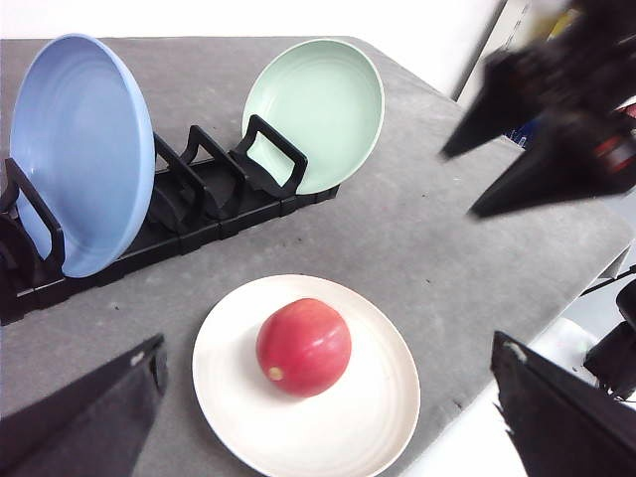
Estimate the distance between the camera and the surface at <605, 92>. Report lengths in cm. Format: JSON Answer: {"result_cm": 25.6}
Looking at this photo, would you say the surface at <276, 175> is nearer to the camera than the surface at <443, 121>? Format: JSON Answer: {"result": true}
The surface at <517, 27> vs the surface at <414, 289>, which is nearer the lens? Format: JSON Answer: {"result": "surface at <414, 289>"}
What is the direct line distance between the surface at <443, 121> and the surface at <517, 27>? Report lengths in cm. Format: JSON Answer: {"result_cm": 86.3}
